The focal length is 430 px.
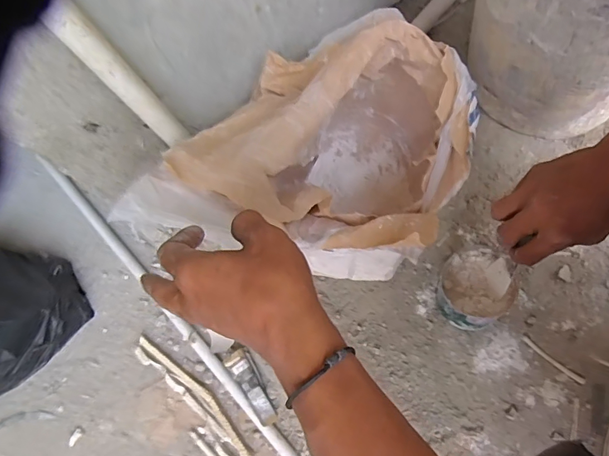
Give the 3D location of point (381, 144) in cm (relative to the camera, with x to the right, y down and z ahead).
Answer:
(13.3, -13.7, 70.8)

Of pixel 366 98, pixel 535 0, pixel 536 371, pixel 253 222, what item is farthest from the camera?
pixel 366 98

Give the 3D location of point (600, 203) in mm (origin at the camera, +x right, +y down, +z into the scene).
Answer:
(254, -21, 331)

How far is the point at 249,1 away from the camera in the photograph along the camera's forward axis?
0.61 metres

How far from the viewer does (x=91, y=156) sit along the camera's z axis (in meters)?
0.64

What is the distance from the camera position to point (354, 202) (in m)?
0.68

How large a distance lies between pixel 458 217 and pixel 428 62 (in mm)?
244

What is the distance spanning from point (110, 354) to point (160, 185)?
338 mm

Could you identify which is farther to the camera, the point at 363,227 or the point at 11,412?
the point at 11,412

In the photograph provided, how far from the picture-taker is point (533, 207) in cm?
36.2

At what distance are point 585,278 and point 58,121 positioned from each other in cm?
72.0

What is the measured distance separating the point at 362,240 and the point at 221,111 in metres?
0.34

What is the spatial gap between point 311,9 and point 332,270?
40.2 centimetres

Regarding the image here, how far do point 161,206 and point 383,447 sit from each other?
1.281 feet

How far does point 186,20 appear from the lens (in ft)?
1.89

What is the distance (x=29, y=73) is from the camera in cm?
51.7

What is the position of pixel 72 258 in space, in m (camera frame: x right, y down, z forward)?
(-0.374, 0.054, 0.798)

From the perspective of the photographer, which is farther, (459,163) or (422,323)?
(422,323)

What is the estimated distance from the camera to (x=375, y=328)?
0.61 meters

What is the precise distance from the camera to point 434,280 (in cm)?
61.4

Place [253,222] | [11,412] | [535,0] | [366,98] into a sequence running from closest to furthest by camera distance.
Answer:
[253,222] < [535,0] < [366,98] < [11,412]

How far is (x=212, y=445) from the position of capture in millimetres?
635
